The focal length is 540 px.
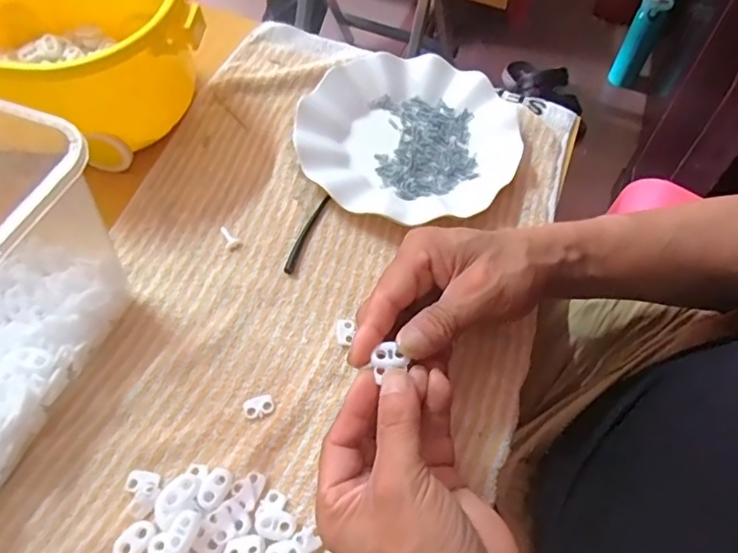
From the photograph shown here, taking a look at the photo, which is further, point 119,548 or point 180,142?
point 180,142

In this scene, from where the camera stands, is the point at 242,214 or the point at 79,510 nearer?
the point at 79,510

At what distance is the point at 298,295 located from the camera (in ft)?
1.28

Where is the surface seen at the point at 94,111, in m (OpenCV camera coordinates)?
(-0.200, -0.121, 0.411)

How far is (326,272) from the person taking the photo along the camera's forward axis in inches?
15.70

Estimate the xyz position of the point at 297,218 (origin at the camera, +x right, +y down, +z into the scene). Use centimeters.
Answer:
(-5.4, -4.5, 42.2)

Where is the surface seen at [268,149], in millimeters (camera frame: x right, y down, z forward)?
(-84, -107, 460)

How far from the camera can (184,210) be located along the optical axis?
432 millimetres

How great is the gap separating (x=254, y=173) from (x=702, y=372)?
365 millimetres

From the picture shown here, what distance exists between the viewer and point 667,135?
88.7cm

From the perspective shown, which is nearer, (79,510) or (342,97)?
(79,510)

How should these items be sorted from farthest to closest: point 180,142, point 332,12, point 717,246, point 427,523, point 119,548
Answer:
point 332,12 → point 180,142 → point 717,246 → point 119,548 → point 427,523

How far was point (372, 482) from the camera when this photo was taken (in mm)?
251

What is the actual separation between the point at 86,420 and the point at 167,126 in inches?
9.09

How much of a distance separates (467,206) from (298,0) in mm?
812

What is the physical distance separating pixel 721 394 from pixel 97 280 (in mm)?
393

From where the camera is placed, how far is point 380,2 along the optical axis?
1.35m

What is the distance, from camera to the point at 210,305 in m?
0.39

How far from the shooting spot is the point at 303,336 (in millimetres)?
374

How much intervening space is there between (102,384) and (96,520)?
82 mm

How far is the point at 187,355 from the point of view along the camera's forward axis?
36.6cm

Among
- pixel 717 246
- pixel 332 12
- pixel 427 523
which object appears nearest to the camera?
pixel 427 523

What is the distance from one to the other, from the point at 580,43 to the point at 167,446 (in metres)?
1.51
